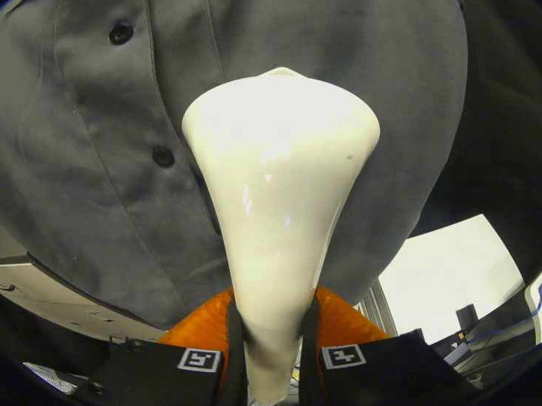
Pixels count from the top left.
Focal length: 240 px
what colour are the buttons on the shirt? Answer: the buttons are black.
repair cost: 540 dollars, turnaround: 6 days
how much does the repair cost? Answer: 540 dollars
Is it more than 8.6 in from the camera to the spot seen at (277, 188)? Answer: No
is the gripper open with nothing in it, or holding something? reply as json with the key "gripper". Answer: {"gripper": "holding something"}
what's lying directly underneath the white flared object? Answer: a grey shirt is under the white flared object.
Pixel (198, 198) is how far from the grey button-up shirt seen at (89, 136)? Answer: 4.0 in
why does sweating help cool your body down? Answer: as sweat evaporates it carries heat away from your skin.
